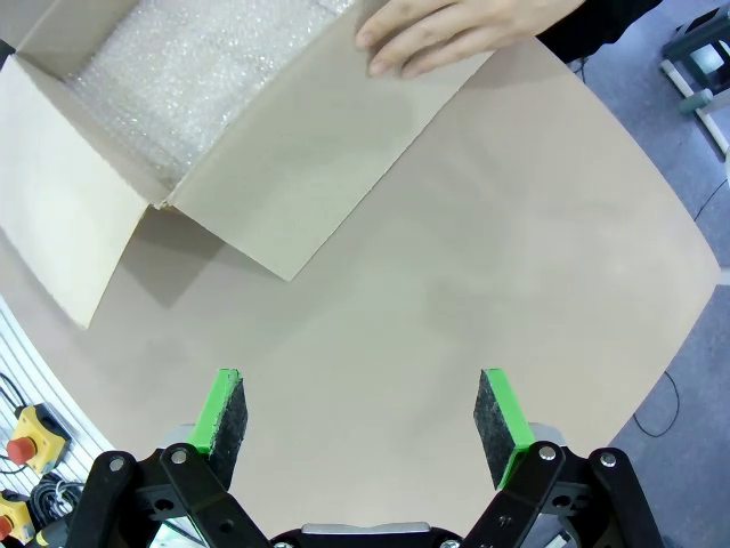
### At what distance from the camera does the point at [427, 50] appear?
10 inches

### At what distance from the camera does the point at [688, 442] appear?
40 inches

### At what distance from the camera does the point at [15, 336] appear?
19 inches

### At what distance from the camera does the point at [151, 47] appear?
13 inches

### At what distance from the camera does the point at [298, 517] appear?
14 inches

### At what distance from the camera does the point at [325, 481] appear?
14 inches

